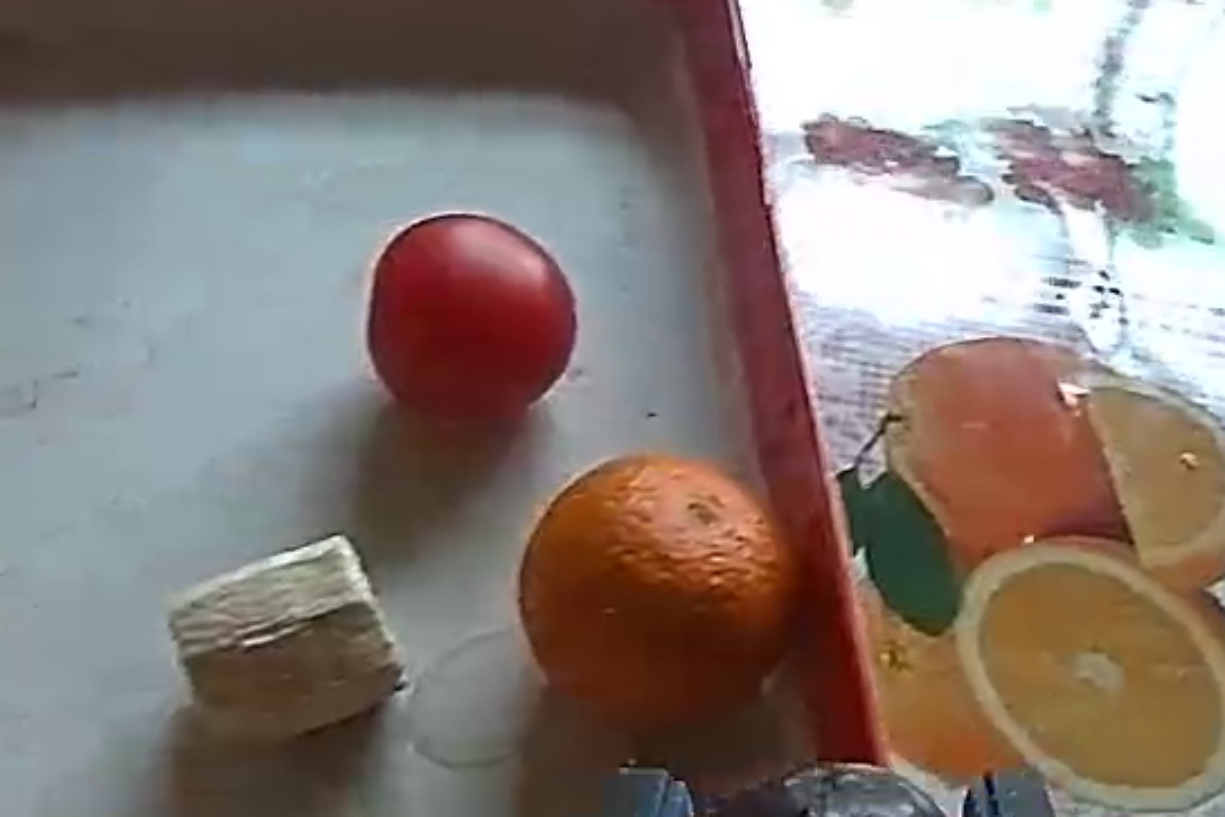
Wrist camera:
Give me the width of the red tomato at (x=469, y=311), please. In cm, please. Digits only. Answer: 3.1
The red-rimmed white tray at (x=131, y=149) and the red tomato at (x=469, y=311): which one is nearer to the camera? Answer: red tomato
